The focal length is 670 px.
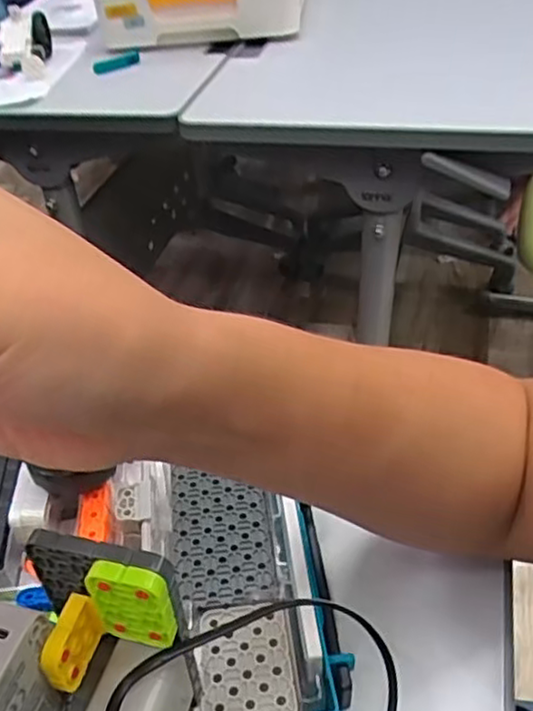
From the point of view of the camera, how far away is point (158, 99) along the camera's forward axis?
107.5 centimetres

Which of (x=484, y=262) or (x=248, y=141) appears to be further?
(x=484, y=262)

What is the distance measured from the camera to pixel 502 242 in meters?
1.565

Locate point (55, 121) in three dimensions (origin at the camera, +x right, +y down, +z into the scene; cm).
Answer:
(-26.5, -29.2, 86.9)

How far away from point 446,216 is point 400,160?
2.377ft

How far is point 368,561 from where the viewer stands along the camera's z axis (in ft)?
1.132

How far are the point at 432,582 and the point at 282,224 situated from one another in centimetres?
138.4

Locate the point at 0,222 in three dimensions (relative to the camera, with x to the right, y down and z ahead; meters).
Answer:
(-0.061, -0.030, 0.155)

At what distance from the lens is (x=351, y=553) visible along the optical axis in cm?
34.7

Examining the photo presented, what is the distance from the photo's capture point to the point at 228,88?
1051mm

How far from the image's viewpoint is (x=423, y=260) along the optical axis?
1.604 m

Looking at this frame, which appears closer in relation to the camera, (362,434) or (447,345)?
(362,434)

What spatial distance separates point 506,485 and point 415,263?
4.549 ft

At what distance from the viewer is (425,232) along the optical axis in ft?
4.737

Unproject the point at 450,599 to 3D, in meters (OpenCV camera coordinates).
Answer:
(0.094, 0.124, 0.333)

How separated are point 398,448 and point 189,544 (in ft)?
0.450

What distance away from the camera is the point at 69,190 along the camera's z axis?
1.002 meters

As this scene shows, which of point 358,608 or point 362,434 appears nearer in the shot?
point 362,434

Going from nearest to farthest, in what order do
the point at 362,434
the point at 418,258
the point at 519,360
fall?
the point at 362,434, the point at 519,360, the point at 418,258

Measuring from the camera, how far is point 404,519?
0.284 metres

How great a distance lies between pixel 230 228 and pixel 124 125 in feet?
2.529

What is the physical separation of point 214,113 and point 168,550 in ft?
2.990

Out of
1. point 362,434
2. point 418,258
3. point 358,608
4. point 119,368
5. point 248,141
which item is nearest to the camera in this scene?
point 119,368
